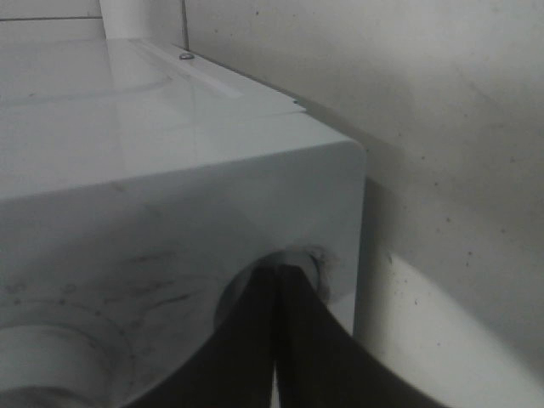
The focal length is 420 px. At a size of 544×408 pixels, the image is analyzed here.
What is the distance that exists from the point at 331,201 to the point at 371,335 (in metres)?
0.073

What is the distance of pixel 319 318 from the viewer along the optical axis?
88mm

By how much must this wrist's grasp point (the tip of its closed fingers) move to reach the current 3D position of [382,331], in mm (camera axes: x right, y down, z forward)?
(40, 20, 33)

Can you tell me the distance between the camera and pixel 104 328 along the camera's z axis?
98 mm

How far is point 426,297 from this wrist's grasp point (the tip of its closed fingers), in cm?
4.7

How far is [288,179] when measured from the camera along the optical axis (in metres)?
0.107

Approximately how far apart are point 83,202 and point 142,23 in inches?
17.52

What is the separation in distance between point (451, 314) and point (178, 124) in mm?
95

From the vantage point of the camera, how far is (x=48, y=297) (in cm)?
9.0

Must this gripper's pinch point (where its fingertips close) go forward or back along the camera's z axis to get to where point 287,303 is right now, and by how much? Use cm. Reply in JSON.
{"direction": "back", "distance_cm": 2.7}

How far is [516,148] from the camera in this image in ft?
0.306

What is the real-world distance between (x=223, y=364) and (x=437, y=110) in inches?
3.23

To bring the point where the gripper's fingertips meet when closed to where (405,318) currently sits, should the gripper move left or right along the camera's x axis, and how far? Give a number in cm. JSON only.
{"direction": "right", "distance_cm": 4.4}

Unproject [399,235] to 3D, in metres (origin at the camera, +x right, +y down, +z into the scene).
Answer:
(0.040, 0.015, 0.135)

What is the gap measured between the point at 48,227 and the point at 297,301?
0.054 meters

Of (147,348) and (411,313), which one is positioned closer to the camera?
(147,348)

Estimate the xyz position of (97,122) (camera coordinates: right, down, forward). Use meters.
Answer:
(-0.050, -0.019, 0.123)

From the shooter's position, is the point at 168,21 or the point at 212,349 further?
the point at 168,21

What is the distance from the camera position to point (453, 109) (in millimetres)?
107

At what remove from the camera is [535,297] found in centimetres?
9.6

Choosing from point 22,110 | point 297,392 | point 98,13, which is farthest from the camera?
point 98,13

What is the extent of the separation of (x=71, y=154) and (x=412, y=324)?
0.367ft

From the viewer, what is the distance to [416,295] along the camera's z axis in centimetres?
13.3

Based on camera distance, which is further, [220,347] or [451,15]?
[451,15]

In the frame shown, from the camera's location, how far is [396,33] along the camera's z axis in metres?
0.121

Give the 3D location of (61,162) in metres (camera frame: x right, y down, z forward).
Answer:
(-0.047, -0.006, 0.096)

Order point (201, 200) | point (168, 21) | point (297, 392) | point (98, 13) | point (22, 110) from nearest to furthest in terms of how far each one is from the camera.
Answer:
point (297, 392) < point (201, 200) < point (22, 110) < point (168, 21) < point (98, 13)
